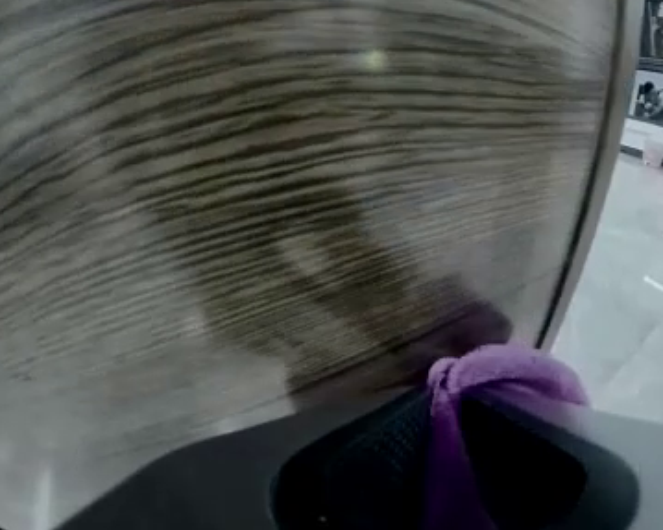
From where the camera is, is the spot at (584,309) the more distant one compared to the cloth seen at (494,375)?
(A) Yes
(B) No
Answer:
(A)
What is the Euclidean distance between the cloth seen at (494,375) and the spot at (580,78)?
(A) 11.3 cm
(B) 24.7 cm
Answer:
(A)
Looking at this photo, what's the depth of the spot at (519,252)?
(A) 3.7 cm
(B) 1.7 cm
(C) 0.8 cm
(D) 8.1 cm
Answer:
(D)
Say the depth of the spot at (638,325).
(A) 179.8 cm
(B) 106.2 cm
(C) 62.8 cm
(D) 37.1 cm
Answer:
(D)
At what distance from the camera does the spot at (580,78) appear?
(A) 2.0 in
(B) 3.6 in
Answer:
(A)
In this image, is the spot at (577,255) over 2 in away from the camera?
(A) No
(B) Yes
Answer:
(B)
